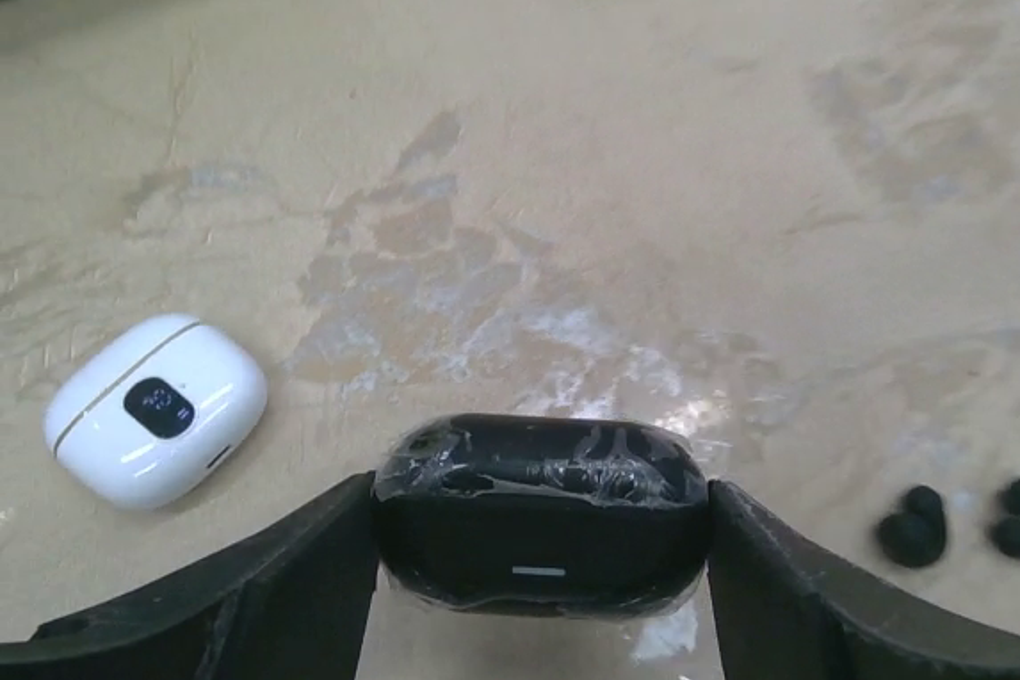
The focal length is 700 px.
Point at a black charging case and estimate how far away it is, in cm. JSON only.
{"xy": [508, 515], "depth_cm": 12.4}
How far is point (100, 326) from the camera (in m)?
0.215
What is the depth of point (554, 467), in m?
0.126
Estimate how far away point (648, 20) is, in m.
0.290
